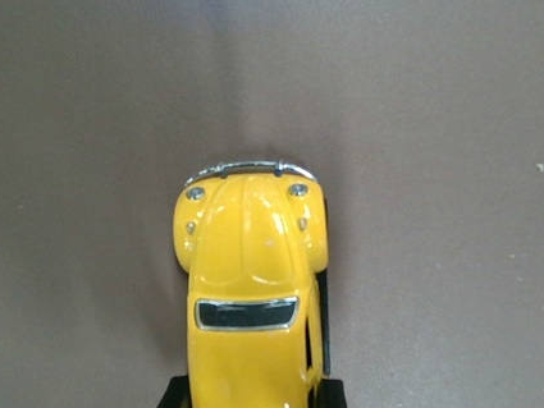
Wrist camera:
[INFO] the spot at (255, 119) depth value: 16cm
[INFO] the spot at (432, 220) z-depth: 16cm
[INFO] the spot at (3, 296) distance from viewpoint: 17cm
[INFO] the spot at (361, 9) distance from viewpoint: 16cm
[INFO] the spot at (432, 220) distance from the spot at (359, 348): 5cm
